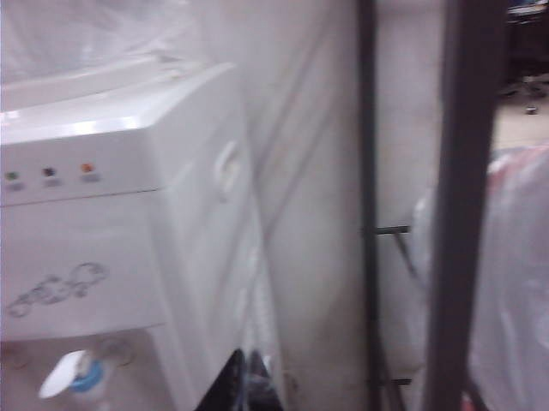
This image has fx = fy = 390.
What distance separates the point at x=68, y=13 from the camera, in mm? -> 278 mm
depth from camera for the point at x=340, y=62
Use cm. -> 48.4 cm
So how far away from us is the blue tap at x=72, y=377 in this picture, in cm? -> 26.0 cm
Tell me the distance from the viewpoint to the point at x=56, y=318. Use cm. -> 27.9 cm
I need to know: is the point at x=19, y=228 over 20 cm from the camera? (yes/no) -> yes
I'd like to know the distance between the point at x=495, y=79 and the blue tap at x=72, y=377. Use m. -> 0.297 m
